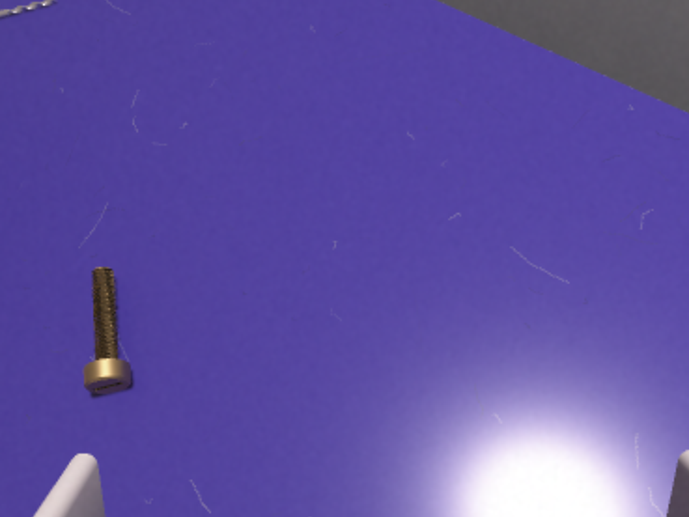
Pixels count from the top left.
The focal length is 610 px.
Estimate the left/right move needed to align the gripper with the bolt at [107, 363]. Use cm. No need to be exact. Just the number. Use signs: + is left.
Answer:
11
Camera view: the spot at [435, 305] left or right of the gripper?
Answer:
right
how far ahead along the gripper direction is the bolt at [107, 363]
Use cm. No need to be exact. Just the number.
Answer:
19
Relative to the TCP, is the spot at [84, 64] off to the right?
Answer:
No
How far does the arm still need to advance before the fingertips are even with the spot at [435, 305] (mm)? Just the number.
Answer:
206
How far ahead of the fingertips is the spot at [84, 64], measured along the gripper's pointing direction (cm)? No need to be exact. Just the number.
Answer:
37
